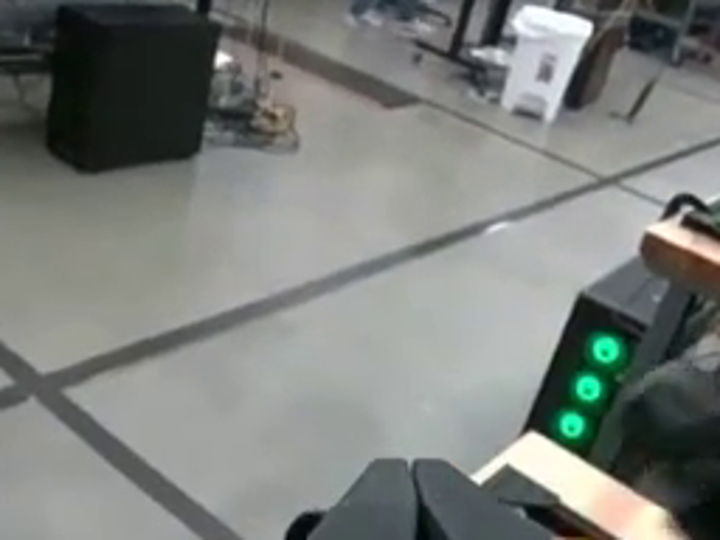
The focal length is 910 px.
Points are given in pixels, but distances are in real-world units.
The spot at (189,195) lies at a distance from the spot at (195,248) of about 0.4 metres.
Measured from the camera, the spot at (195,248) is 3.1 metres away.
The distance separating the spot at (333,209) and the spot at (589,164) is roughly 2.0 metres.
Relative to the camera, the spot at (232,516) sits at a depth of 2.0 metres.
Measured from the camera, the farther of the spot at (139,504) and the spot at (49,246) is the spot at (49,246).
For the spot at (333,209) versus the spot at (589,164), closer to the camera is the spot at (333,209).
The camera depth at the spot at (189,195) is 3.5 metres.
